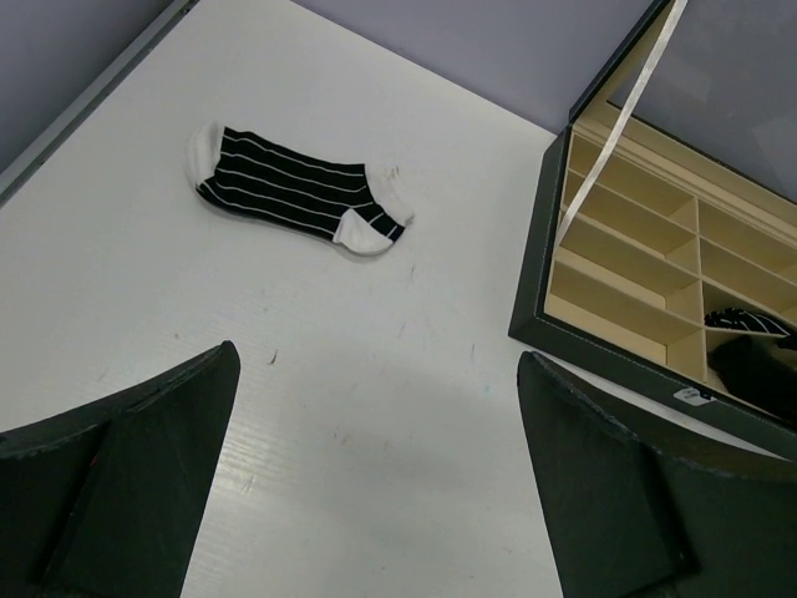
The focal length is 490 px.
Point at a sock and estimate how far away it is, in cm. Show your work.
Pixel: (346, 204)
Opposite edges: (187, 162), (410, 219)
Apparent size = sqrt((410 - 187)^2 + (219 - 162)^2) = 230 px
Physical size ≈ 19.3 cm
Depth = focal length * physical size / apparent size = 490 * 19.3 / 230 = 41.1 cm
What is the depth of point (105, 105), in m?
0.408
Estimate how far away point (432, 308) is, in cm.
42.3
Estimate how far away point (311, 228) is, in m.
0.411
